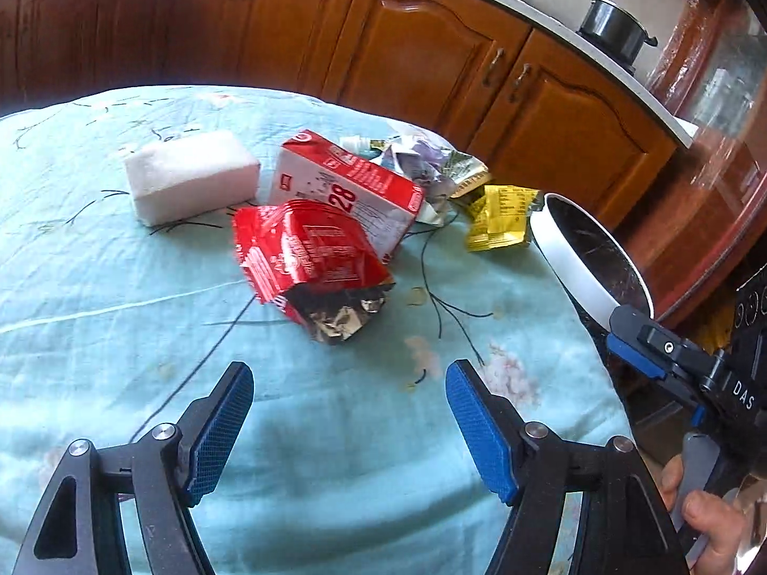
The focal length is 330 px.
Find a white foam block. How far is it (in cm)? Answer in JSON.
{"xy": [191, 178], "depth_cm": 17.1}
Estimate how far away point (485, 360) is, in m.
0.185
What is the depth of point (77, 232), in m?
0.154
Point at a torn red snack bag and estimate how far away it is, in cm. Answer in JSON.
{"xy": [311, 256], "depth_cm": 13.3}
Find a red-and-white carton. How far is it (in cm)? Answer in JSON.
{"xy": [350, 185], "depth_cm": 17.9}
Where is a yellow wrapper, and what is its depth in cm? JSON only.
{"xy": [500, 215], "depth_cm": 23.0}
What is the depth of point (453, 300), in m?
0.210
